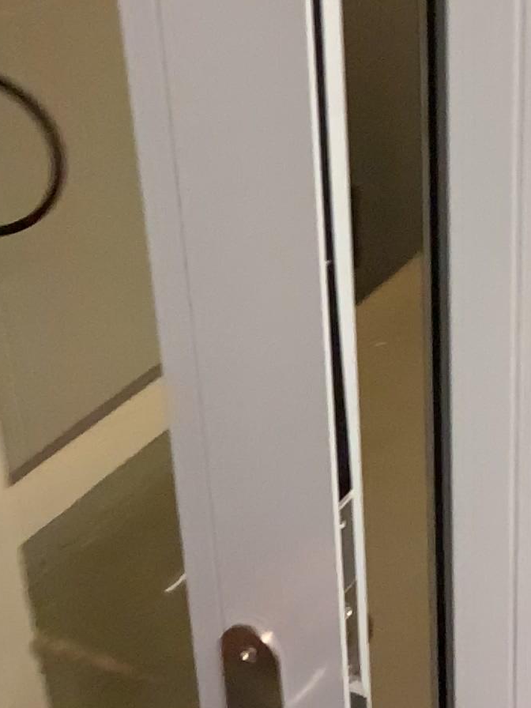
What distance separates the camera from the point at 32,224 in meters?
2.72

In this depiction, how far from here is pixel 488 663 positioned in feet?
2.43

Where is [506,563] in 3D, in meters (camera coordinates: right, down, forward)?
(0.13, 0.12, 0.70)

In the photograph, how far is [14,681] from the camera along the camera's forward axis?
2.24m

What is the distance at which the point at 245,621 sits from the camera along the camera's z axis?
630 mm

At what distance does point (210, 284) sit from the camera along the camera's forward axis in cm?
56

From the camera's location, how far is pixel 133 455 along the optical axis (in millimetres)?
3145

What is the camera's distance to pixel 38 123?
2651 millimetres

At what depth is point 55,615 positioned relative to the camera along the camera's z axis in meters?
2.95

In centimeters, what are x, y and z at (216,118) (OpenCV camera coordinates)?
(-2, -10, 51)

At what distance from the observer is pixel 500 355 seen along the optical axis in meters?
0.65

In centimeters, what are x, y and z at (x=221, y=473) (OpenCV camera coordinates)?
(-2, 6, 61)
